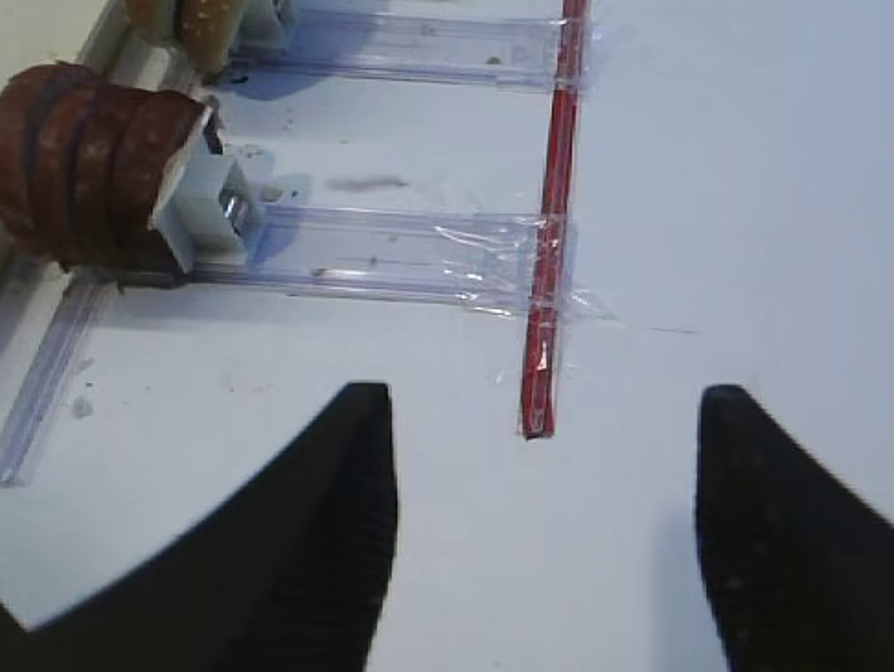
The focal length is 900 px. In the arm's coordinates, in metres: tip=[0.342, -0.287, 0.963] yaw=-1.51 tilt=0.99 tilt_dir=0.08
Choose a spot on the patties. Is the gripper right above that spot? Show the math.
Patties: at (83, 170)
Going straight down, the gripper lands at: (557, 624)
Gap right in the image ≈ -0.148 m
Gap up in the image ≈ 0.122 m
Image right, in the arm's axes = (cos(yaw), sin(yaw)) = (cos(-1.51), sin(-1.51)) = (0.061, -0.998)
Image up, in the arm's axes = (-sin(yaw), cos(yaw)) = (0.998, 0.061)
Move = gap right * image right + gap up * image up = -0.148 * (0.061, -0.998) + 0.122 * (0.998, 0.061) = (0.113, 0.155) m
Goal = tip + move = (0.342, -0.287) + (0.113, 0.155) = (0.455, -0.132) m
Length of the move = sqrt(0.113^2 + 0.155^2) = 0.192 m
Lined up (within 0.02 m)? 0.192 >= 0.02, so no
